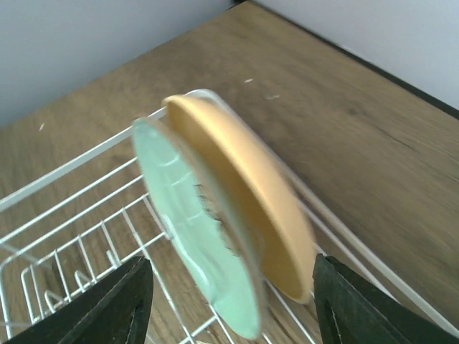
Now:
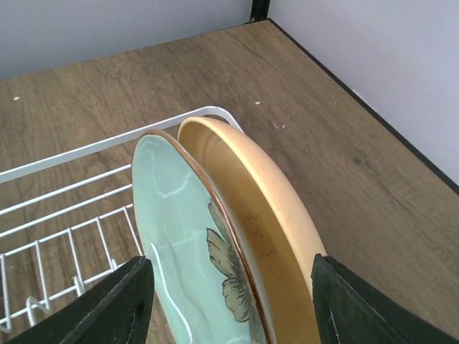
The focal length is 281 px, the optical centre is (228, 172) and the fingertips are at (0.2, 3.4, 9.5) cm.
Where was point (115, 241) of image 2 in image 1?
[142, 226]
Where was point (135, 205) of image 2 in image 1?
[150, 192]
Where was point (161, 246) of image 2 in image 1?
[179, 223]
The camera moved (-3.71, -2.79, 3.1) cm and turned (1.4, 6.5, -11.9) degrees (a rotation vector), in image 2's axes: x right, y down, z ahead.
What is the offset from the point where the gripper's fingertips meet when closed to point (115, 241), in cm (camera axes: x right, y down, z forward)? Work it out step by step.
Same point in image 1: (142, 226)
Lens distortion: small
With the camera's turn undone = (142, 226) rotated by (-1.4, -6.5, 11.9) degrees = (95, 212)
Disparity in y = 212 - 241 = -29 px
Pixels from centre = 212 - 172 = 40 px
Depth = (focal length × move down - pixels from centre × move ahead) / disparity = (281 × (-2.79) - 40 × 3.1) / (-29) = (-783.99 - 124) / (-29) = -907.99 / (-29) = 31.3 cm
Right of the camera ≈ -12.7 cm
Down from the camera ≈ 7.8 cm
From the fingertips = (right, down, depth) - fingertips = (-12.7, 7.8, 31.3) - (0.2, 3.4, 9.5) = (-12.9, 4.4, 21.8) cm
If I closed now, would that point be between the fingertips? no
